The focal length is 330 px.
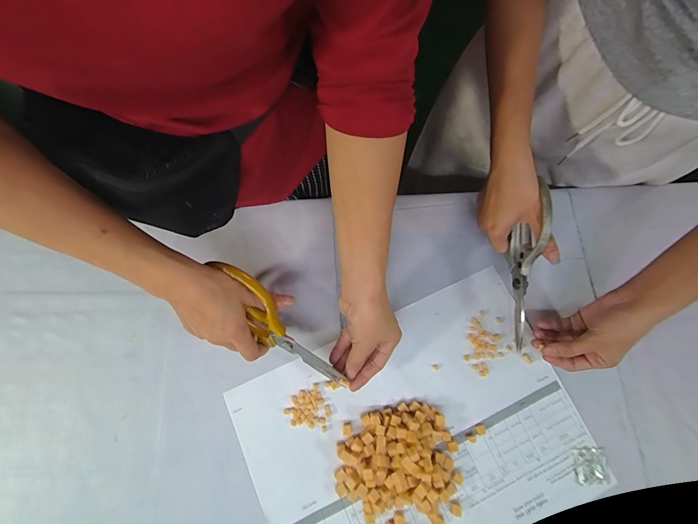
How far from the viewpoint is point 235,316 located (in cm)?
32.5

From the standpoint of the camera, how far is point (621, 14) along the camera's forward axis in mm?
307

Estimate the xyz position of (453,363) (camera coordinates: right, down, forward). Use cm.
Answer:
(13.6, 13.2, 42.5)

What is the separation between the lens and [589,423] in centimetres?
41.6

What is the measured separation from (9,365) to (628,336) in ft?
2.408

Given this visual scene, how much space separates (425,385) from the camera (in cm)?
41.7

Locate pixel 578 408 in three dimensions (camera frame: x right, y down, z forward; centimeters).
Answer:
(29.5, 18.8, 41.9)

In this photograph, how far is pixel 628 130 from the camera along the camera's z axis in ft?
1.183

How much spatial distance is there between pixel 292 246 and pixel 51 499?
0.403 m

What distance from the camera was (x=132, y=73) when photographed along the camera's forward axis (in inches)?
7.38

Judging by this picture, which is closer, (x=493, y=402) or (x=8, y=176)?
(x=8, y=176)

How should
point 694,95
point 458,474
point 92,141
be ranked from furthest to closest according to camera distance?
point 458,474 > point 694,95 > point 92,141

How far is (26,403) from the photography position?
402 mm

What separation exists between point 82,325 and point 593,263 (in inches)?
27.49

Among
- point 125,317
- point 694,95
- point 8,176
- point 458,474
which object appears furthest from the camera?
point 125,317

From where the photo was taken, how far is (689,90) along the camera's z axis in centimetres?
30.6

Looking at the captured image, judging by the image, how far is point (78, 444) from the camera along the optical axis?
0.391 m

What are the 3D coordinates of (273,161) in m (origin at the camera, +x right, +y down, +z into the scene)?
(-0.085, -0.113, 0.367)

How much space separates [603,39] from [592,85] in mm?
41

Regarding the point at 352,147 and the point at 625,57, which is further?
the point at 625,57

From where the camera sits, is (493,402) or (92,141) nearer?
(92,141)

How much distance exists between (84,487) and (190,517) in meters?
0.130

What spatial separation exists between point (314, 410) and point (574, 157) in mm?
498
